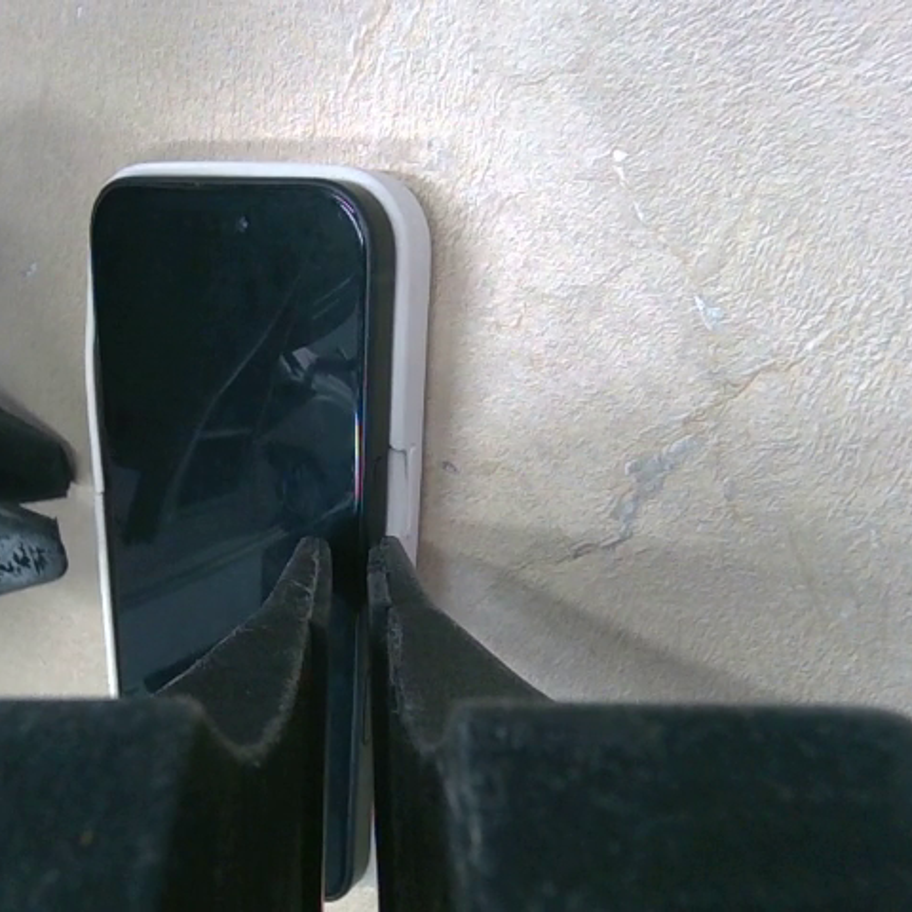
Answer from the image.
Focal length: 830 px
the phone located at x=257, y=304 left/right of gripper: Left
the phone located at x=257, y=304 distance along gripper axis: 0.03 m
